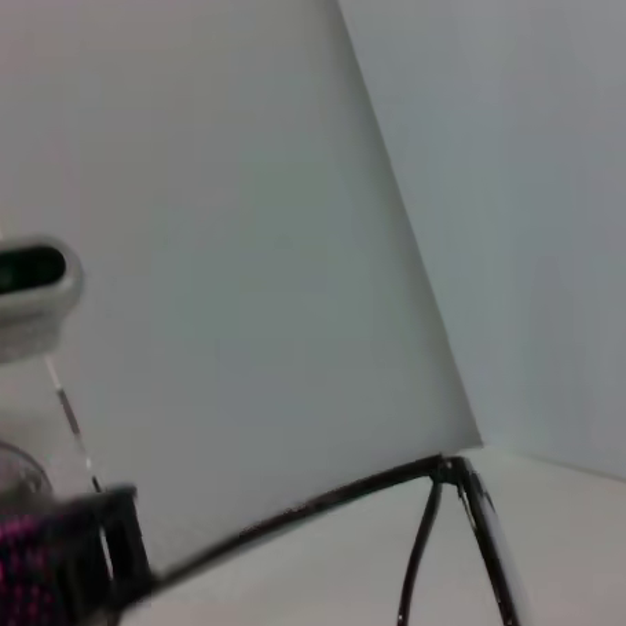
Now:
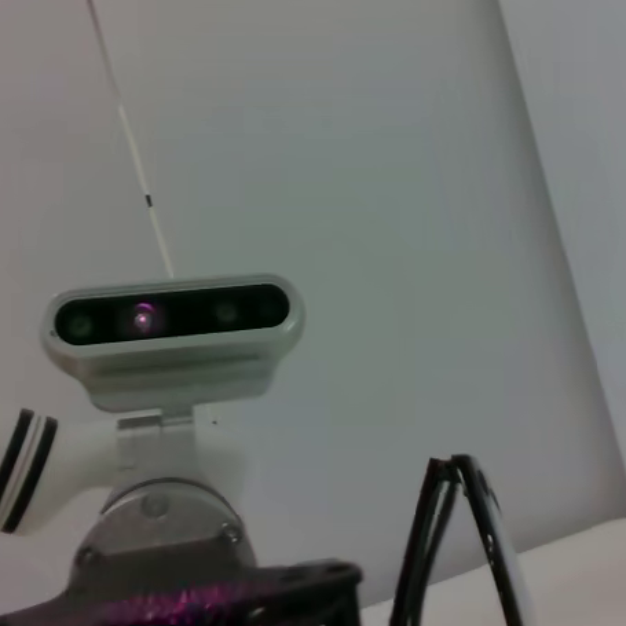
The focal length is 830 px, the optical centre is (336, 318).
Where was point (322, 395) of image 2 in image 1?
[175, 359]
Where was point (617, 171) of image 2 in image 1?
[436, 120]
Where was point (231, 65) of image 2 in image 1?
[49, 30]
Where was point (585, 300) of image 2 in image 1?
[421, 247]
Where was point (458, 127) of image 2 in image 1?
[287, 86]
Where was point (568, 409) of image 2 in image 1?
[414, 351]
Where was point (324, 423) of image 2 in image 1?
[179, 386]
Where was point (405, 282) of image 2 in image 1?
[248, 242]
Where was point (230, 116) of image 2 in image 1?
[52, 82]
